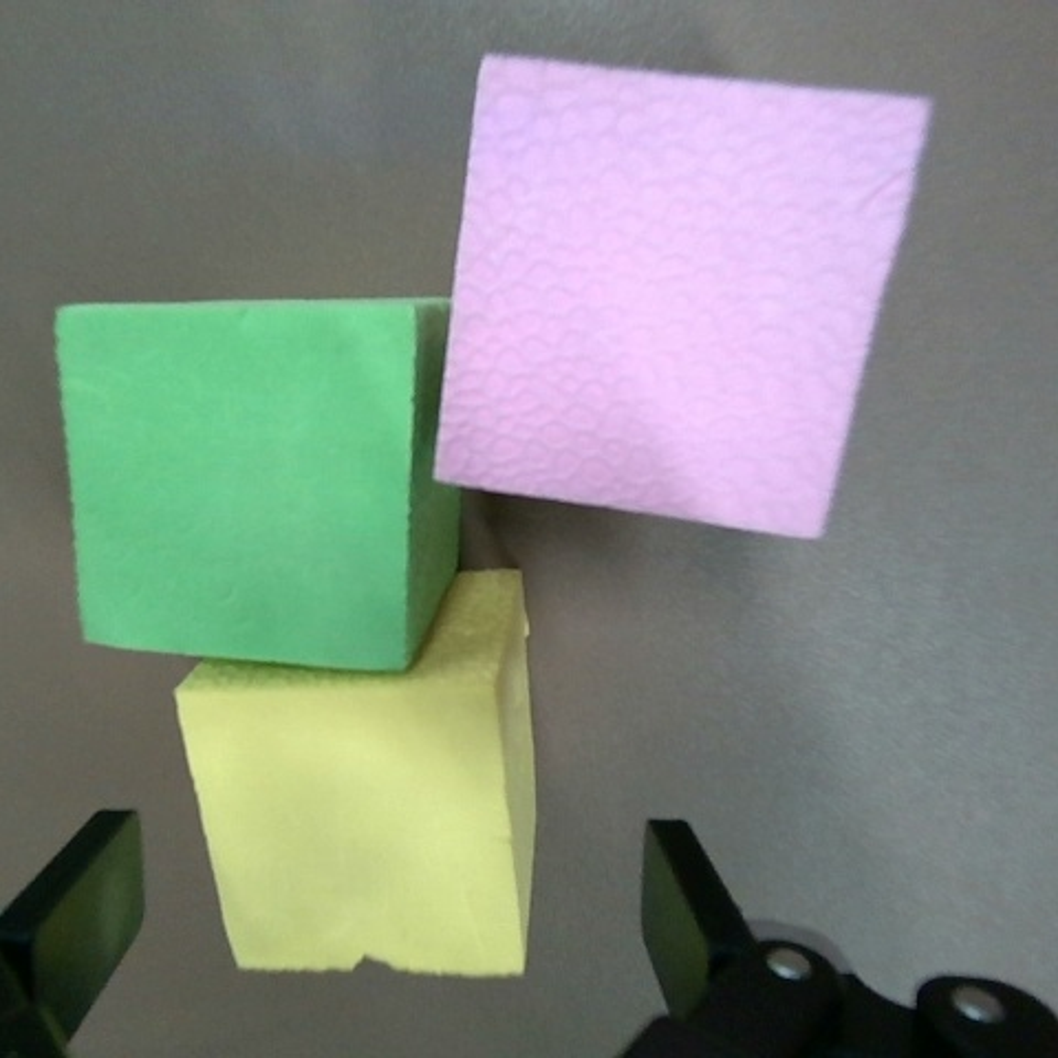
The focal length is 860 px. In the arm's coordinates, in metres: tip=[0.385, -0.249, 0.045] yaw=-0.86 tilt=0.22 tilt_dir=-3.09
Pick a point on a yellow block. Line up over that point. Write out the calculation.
Yellow block: pixel (364, 805)
Going straight down, the gripper lands at: (394, 861)
Offset right in the image ≈ -0.003 m
Offset up in the image ≈ 0.018 m
Image right, in the arm's axes = (cos(yaw), sin(yaw)) = (cos(-0.86), sin(-0.86)) = (0.652, -0.758)
Image up, in the arm's axes = (-sin(yaw), cos(yaw)) = (0.758, 0.652)
Move = offset right × image right + offset up × image up = -0.003 × (0.652, -0.758) + 0.018 × (0.758, 0.652) = (0.012, 0.014) m
New position = tip + move = (0.385, -0.249) + (0.012, 0.014) = (0.397, -0.235) m
Distance to move = √(0.012² + 0.014²) = 0.018 m
Lined up before the move (within 0.02 m)? 0.018 < 0.02, so yes
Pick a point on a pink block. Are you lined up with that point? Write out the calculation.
Pink block: pixel (673, 298)
Going straight down, the gripper lands at: (394, 861)
Offset right in the image ≈ 0.046 m
Offset up in the image ≈ 0.103 m
Image right, in the arm's axes = (cos(yaw), sin(yaw)) = (cos(-0.86), sin(-0.86)) = (0.652, -0.758)
Image up, in the arm's axes = (-sin(yaw), cos(yaw)) = (0.758, 0.652)
Move = offset right × image right + offset up × image up = 0.046 × (0.652, -0.758) + 0.103 × (0.758, 0.652) = (0.108, 0.032) m
New position = tip + move = (0.385, -0.249) + (0.108, 0.032) = (0.493, -0.217) m
Distance to move = √(0.108² + 0.032²) = 0.113 m
Lined up (within 0.02 m)? 0.113 ≥ 0.02, so no
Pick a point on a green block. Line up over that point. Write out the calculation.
Green block: pixel (254, 486)
Going straight down, the gripper lands at: (394, 861)
Offset right in the image ≈ -0.019 m
Offset up in the image ≈ 0.074 m
Image right, in the arm's axes = (cos(yaw), sin(yaw)) = (cos(-0.86), sin(-0.86)) = (0.652, -0.758)
Image up, in the arm's axes = (-sin(yaw), cos(yaw)) = (0.758, 0.652)
Move = offset right × image right + offset up × image up = -0.019 × (0.652, -0.758) + 0.074 × (0.758, 0.652) = (0.044, 0.063) m
New position = tip + move = (0.385, -0.249) + (0.044, 0.063) = (0.429, -0.186) m
Distance to move = √(0.044² + 0.063²) = 0.077 m
Lined up before the move (within 0.02 m)? 0.077 ≥ 0.02, so no
